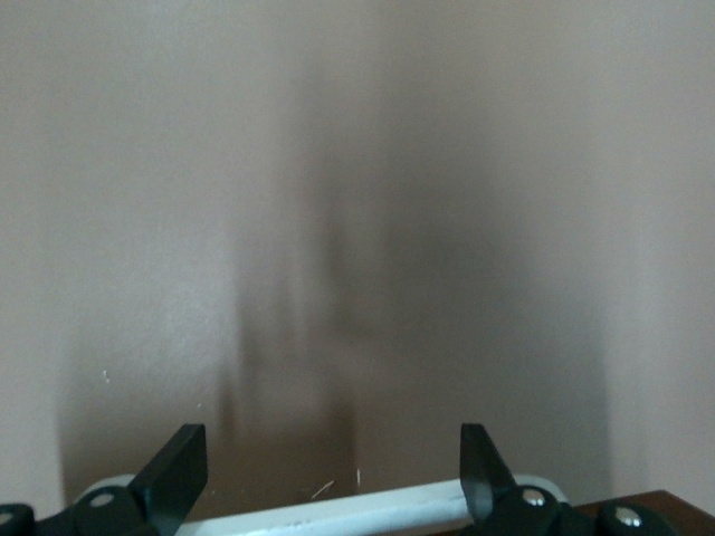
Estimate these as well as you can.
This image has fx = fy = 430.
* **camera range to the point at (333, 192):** 0.278 m
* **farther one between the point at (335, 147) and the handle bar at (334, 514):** the point at (335, 147)
